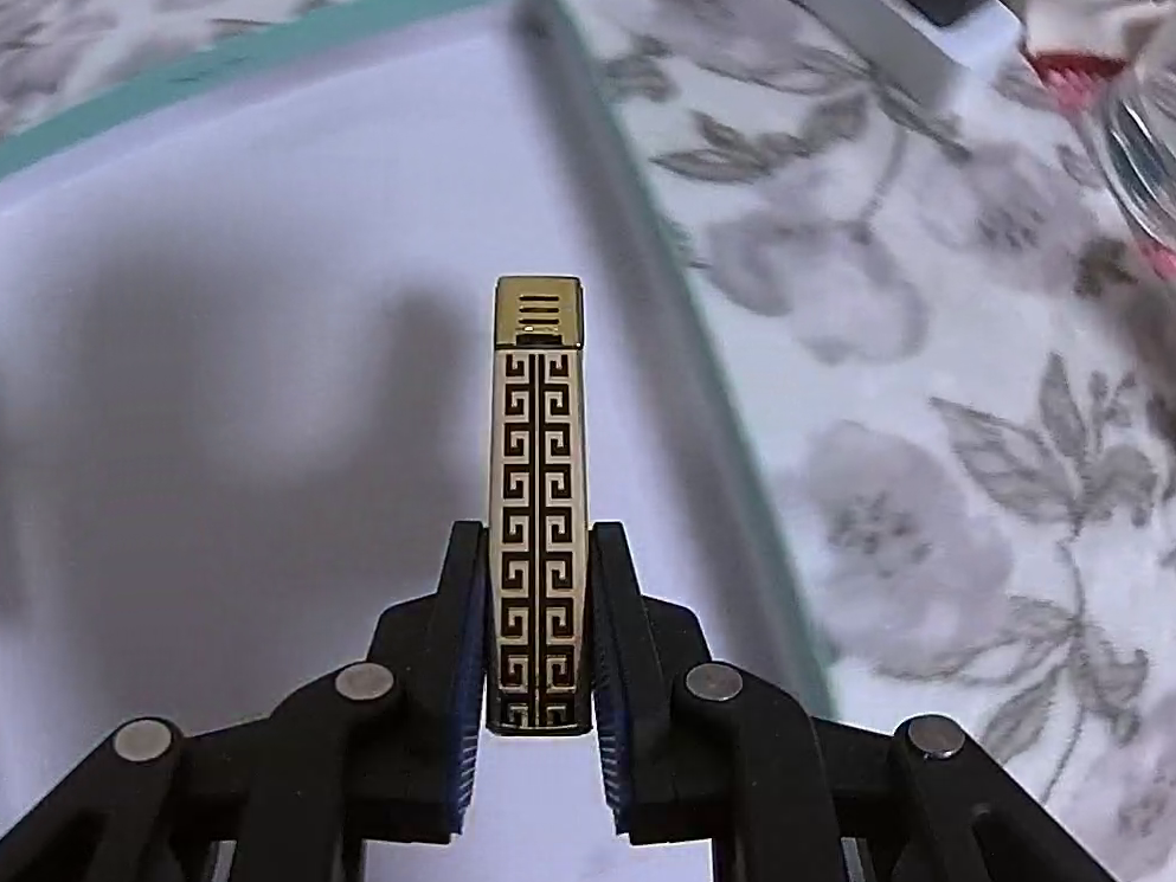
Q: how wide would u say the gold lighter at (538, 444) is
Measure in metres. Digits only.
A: 0.015
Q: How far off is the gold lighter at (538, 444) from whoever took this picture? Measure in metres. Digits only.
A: 0.115
